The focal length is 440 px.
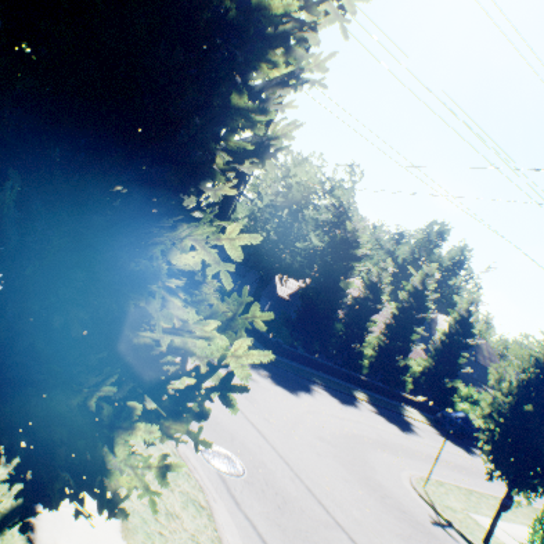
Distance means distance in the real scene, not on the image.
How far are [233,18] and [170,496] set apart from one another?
7.24 metres

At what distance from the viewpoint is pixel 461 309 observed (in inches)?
1588

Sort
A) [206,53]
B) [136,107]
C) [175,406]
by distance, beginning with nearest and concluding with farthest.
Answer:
[136,107]
[175,406]
[206,53]

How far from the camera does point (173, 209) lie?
4.02m

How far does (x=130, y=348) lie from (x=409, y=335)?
3333 centimetres

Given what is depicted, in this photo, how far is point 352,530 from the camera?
33.3ft

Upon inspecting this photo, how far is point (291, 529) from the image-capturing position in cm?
883

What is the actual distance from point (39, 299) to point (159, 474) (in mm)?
2156

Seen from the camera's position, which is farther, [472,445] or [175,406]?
[472,445]

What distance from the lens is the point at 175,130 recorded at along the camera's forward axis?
3.50 metres

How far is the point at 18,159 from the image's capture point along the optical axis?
12.3 ft

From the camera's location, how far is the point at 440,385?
38895 mm

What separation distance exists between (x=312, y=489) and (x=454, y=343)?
30.8m

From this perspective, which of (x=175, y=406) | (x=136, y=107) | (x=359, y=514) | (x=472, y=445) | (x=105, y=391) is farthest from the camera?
(x=472, y=445)

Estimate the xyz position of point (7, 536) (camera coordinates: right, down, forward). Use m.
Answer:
(-3.08, 3.05, 5.07)

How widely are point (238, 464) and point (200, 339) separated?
7.07 metres

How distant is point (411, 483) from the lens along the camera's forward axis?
1571cm

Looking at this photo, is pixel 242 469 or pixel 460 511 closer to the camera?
pixel 242 469

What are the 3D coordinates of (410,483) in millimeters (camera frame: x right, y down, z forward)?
(4570, 7074, 15855)

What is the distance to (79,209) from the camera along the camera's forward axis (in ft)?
14.8

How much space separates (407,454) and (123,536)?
1645 cm

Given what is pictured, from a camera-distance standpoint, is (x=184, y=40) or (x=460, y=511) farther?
(x=460, y=511)

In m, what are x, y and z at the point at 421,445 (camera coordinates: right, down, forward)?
(7.39, 8.62, 23.63)
